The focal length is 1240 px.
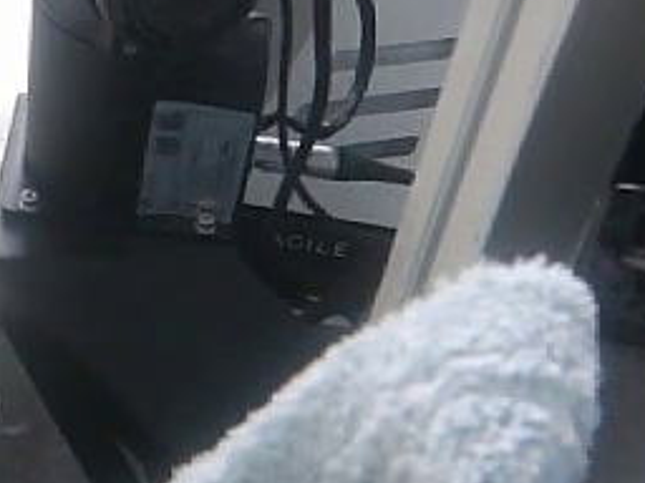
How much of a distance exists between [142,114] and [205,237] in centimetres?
6.4

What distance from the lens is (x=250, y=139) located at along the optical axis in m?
0.48

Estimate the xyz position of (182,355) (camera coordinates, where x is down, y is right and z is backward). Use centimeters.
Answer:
(4.4, -5.2, -47.8)

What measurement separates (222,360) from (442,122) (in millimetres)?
311

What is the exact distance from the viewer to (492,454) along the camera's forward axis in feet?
0.36

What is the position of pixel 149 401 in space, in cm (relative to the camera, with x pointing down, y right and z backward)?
(6.0, -6.4, -47.0)

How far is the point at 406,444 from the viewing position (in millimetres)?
118

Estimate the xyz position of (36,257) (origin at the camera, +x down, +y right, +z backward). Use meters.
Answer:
(0.007, -0.107, -0.488)

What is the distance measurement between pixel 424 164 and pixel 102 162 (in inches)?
12.23

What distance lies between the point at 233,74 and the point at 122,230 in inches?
3.25

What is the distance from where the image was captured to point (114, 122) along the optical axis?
469mm

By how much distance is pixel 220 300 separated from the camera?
495 millimetres

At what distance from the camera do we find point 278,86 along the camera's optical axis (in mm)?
493

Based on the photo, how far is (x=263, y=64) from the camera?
1.532ft

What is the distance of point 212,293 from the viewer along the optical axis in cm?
49.6

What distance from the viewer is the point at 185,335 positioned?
19.02 inches
